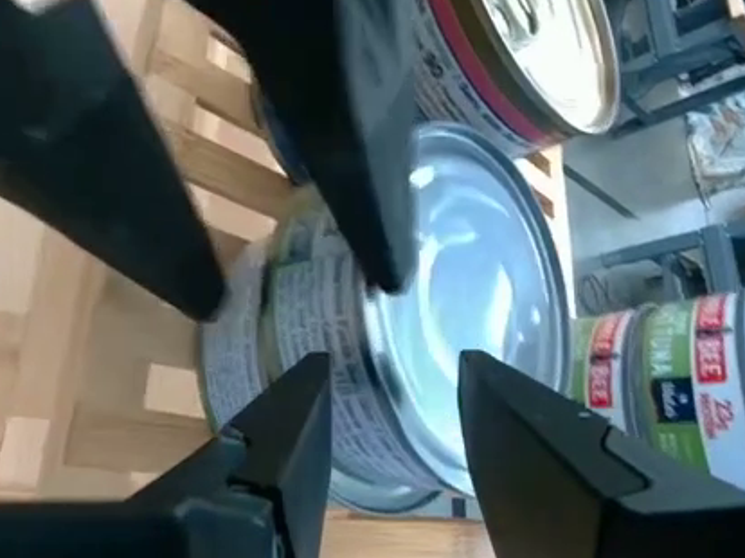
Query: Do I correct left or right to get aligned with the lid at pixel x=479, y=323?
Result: Right
